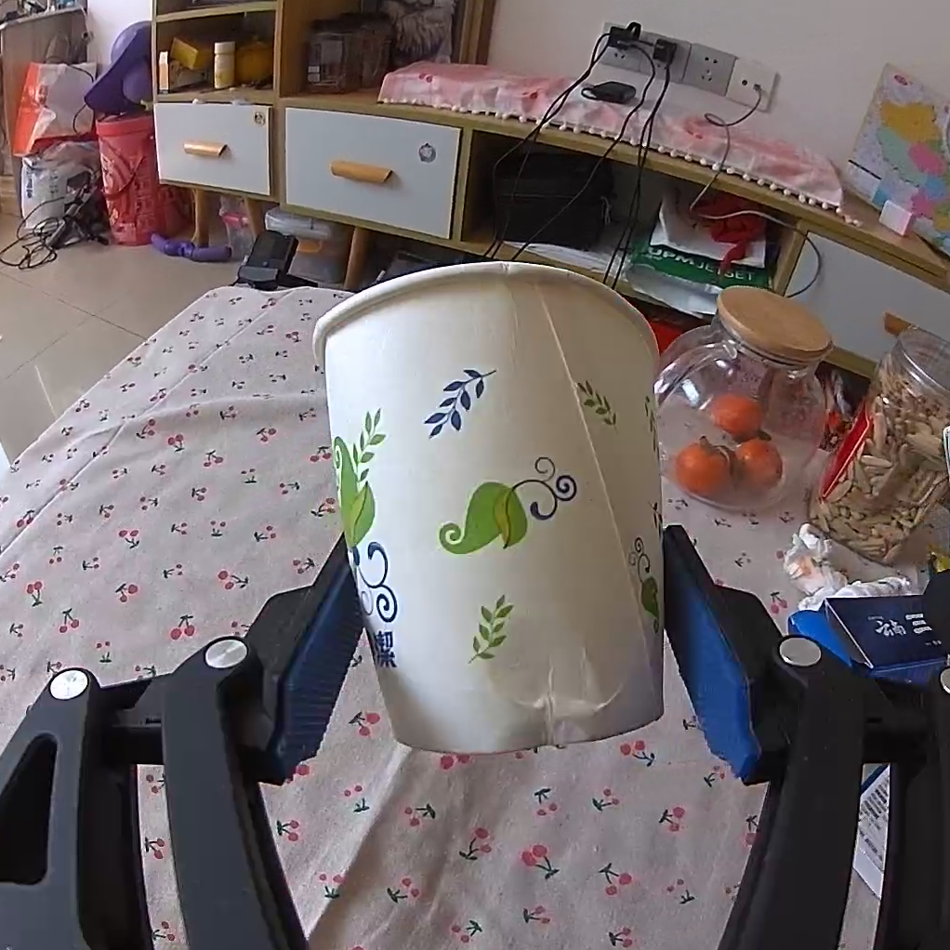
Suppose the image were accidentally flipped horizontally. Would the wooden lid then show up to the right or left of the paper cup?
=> left
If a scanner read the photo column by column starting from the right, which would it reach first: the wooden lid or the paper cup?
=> the wooden lid
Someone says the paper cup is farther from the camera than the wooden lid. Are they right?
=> no
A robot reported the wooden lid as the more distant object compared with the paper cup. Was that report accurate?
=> yes
